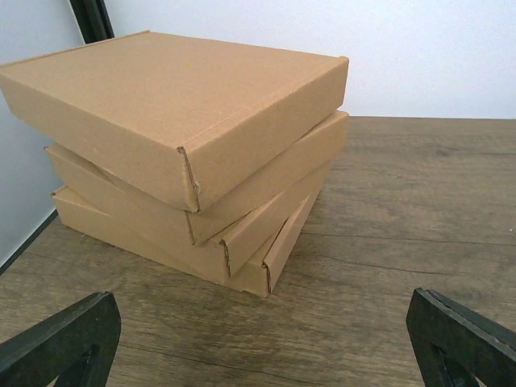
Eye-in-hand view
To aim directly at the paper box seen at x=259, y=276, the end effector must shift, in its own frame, down.
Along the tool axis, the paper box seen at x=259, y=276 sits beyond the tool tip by 9.2 cm.
